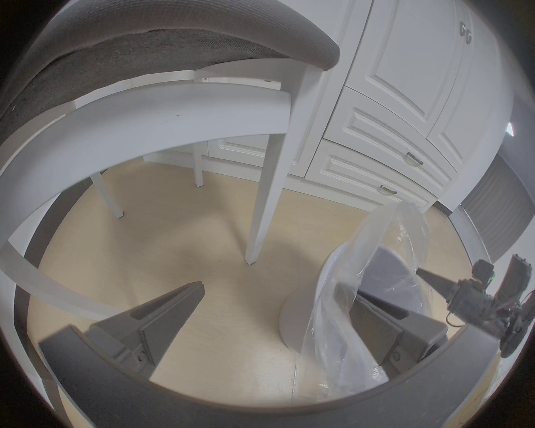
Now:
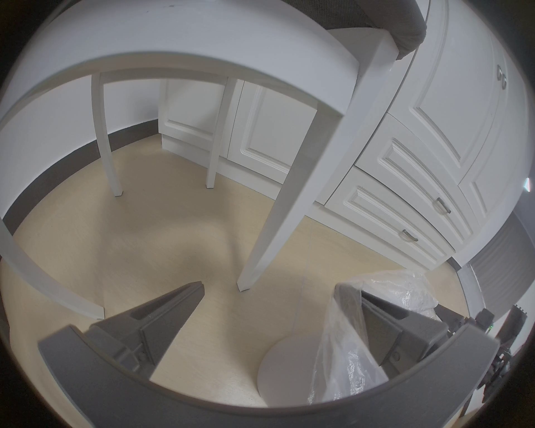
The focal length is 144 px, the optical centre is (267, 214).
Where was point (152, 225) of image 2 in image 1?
[161, 231]
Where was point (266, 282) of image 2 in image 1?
[268, 253]
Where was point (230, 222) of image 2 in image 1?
[226, 211]
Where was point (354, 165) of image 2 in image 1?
[323, 138]
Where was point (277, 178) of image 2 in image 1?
[257, 163]
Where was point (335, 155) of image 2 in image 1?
[288, 155]
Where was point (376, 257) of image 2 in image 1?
[361, 214]
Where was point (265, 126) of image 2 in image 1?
hidden
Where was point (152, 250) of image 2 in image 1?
[168, 253]
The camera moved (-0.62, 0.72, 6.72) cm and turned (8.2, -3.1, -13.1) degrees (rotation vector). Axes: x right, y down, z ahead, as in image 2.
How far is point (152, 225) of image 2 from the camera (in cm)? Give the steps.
Same point in image 1: (161, 231)
Lens distortion: too large to triangulate
Depth: about 33.1 cm
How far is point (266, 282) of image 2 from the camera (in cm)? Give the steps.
Same point in image 1: (268, 253)
Lens distortion: small
Without the rotation = (268, 253) rotated by (-8.2, 3.1, 13.1) degrees = (264, 276)
Parallax in y = 276 - 282 = -6 px, too small to triangulate
Depth: about 33.9 cm
